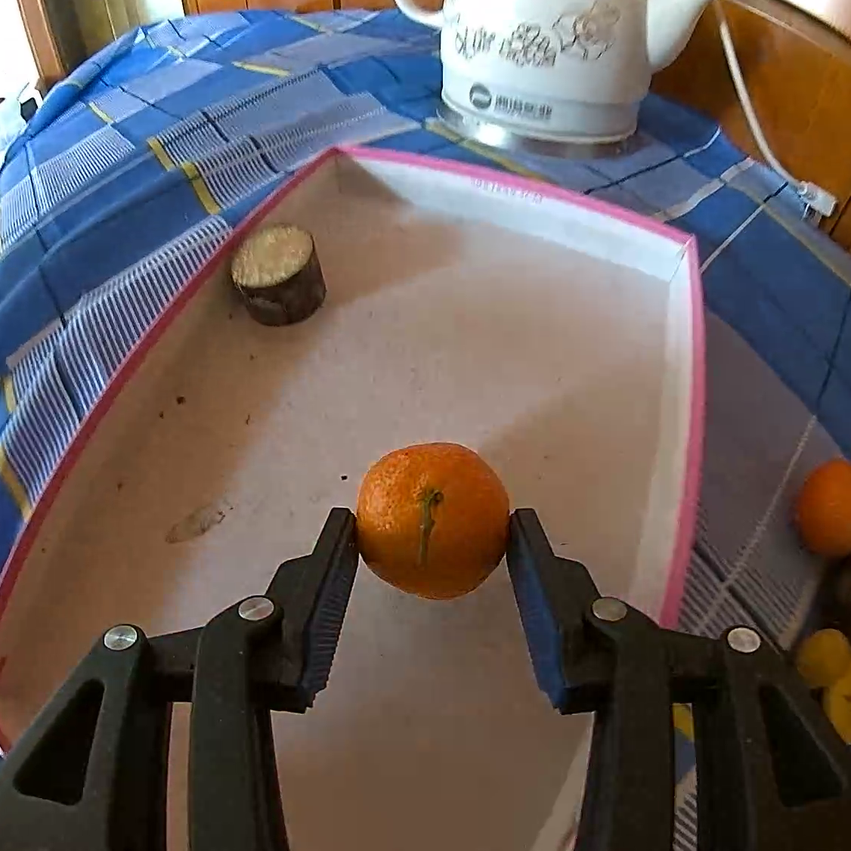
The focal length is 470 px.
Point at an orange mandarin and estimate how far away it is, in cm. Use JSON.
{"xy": [432, 530], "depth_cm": 10.6}
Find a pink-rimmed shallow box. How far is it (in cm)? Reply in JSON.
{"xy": [689, 444], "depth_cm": 13.0}
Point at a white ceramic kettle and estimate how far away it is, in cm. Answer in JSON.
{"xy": [540, 20], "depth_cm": 19.7}
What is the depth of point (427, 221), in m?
0.222
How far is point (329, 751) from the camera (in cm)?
10.5
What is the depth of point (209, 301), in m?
0.174
